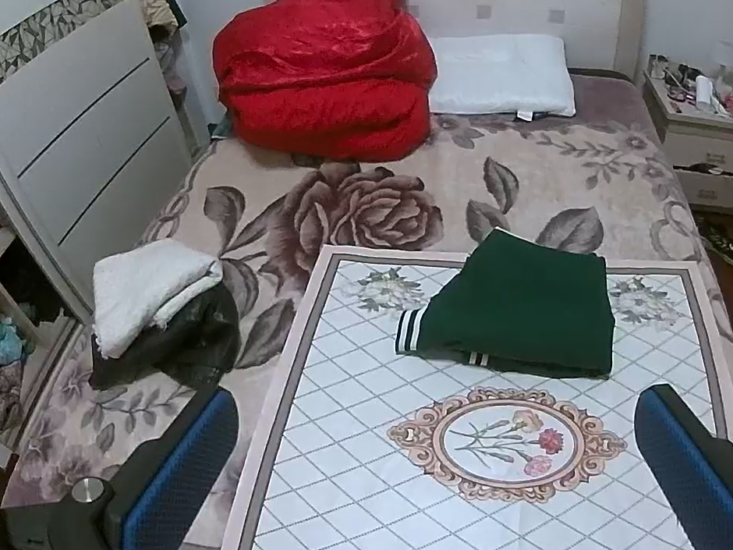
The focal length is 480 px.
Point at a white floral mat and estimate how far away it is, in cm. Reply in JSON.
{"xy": [433, 498], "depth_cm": 59.8}
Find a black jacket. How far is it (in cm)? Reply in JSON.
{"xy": [164, 319], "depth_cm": 77.1}
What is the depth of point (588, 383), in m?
0.714
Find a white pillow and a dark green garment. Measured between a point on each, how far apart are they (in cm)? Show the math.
White pillow: pixel (503, 77), depth ~ 138.8 cm
Dark green garment: pixel (522, 307), depth ~ 79.6 cm
Offset across the image ~ 61.8 cm
Depth offset = 138.8 - 79.6 = 59.2 cm
Straight-line distance = sqrt(offset across the image**2 + depth offset**2) = sqrt(61.8**2 + 59.2**2) = 85.6 cm
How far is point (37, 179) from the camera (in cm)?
110.9
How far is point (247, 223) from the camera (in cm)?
109.1
